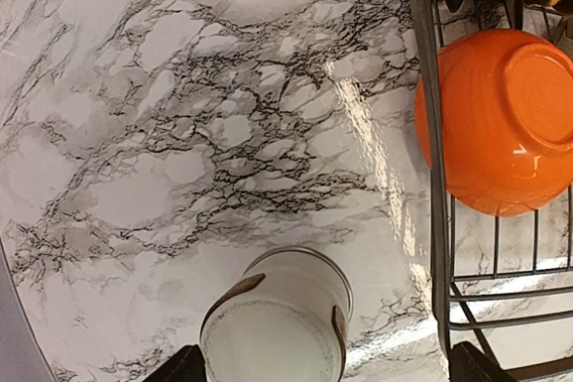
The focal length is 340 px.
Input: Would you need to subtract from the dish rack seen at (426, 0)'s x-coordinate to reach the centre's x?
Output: Yes
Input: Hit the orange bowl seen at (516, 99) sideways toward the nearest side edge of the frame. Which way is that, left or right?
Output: Right
